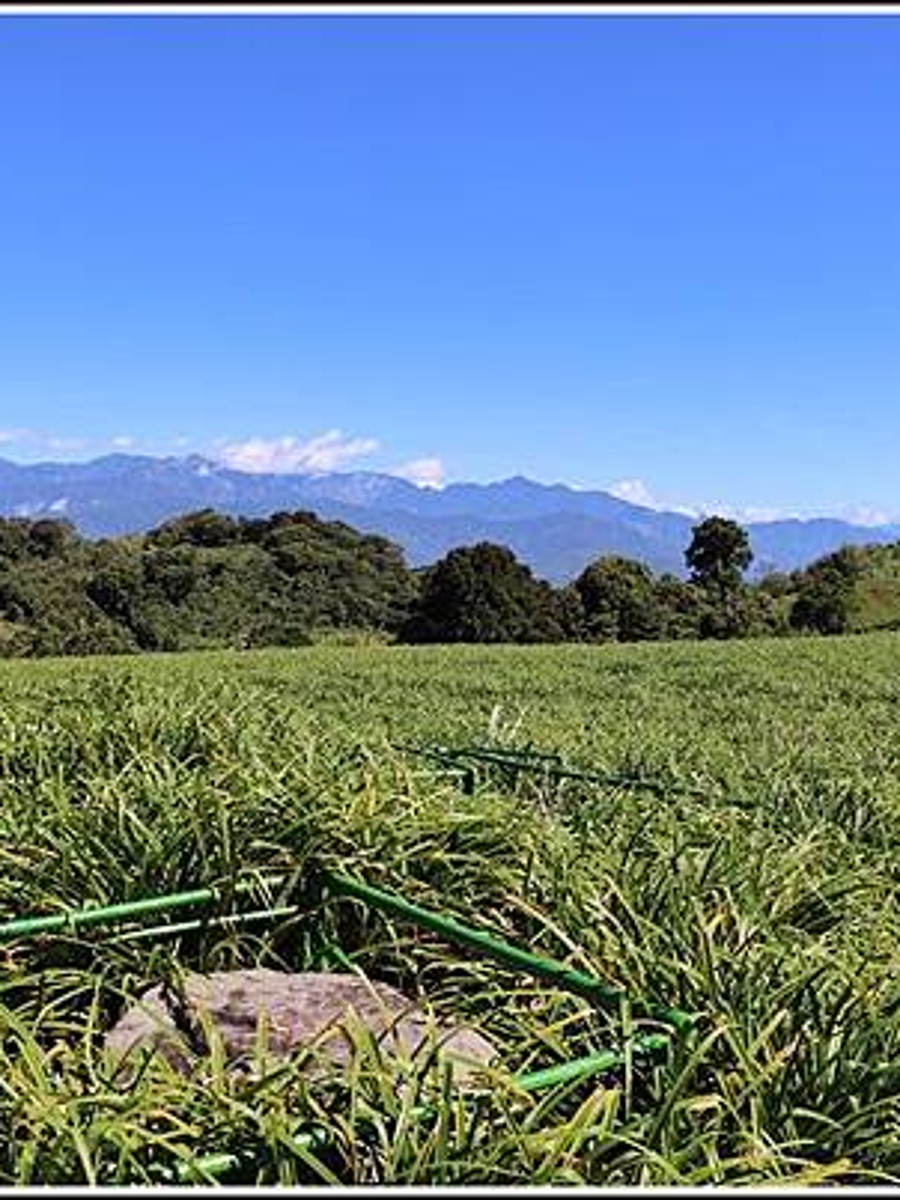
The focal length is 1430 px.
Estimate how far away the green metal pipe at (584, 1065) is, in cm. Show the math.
Edge pixels: (520, 1088), (671, 1039)
Real size ≈ 21.9 cm
Size in pixels = √((671 - 520)² + (1088 - 1039)²) = 159 px
Depth = focal length · real size / size in pixels = 1430 · 21.9 / 159 = 197.0 cm
